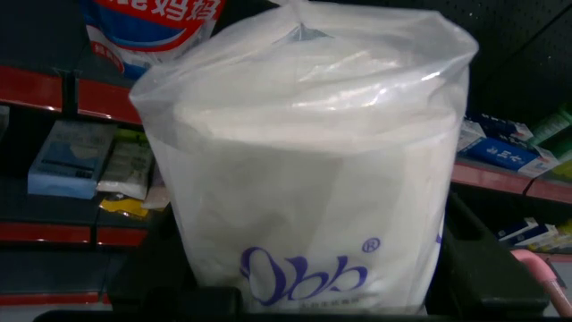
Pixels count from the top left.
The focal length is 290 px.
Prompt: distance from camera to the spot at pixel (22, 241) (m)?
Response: approximately 0.598 m

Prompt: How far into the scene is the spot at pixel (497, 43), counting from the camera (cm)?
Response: approximately 73.6 cm

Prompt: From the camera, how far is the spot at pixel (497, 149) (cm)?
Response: approximately 56.9 cm

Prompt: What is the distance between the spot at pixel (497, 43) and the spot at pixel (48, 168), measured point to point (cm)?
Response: approximately 107.3 cm

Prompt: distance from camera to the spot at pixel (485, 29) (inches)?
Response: approximately 27.7 in

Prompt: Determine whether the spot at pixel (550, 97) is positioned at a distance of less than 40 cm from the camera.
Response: no

